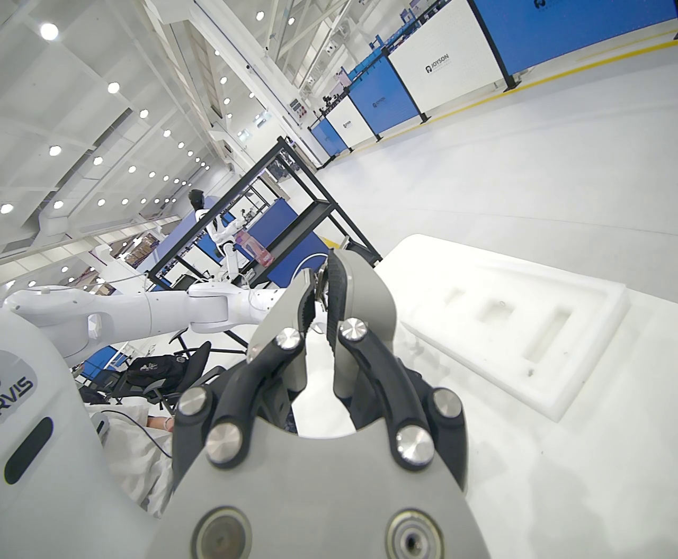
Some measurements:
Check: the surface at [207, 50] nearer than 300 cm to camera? no
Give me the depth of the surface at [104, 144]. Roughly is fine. 449 cm
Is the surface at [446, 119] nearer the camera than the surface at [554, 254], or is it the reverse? the surface at [554, 254]
